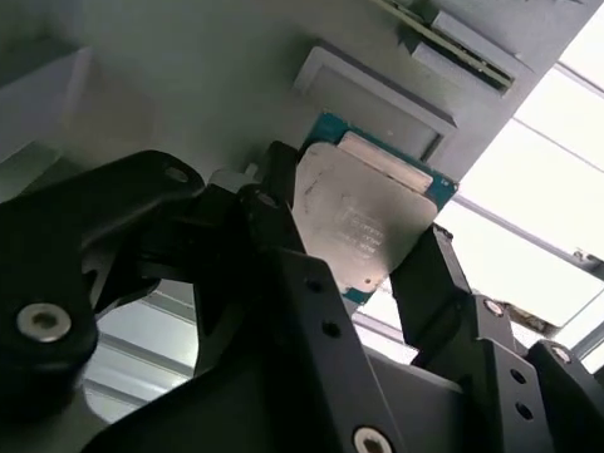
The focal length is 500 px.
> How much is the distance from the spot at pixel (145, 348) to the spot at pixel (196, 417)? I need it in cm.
21.1 centimetres.
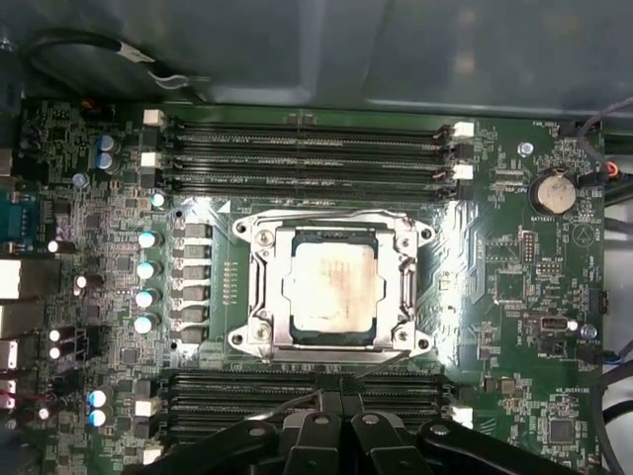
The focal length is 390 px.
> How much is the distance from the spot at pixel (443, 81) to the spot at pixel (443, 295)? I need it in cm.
10.4 centimetres.
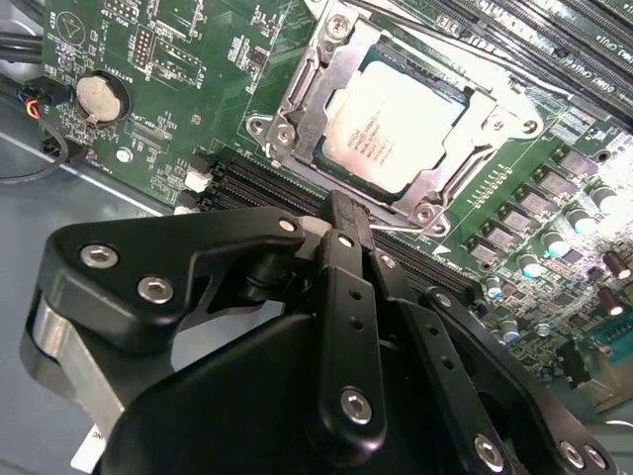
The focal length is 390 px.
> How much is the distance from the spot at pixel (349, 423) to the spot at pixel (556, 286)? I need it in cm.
17.3 centimetres.
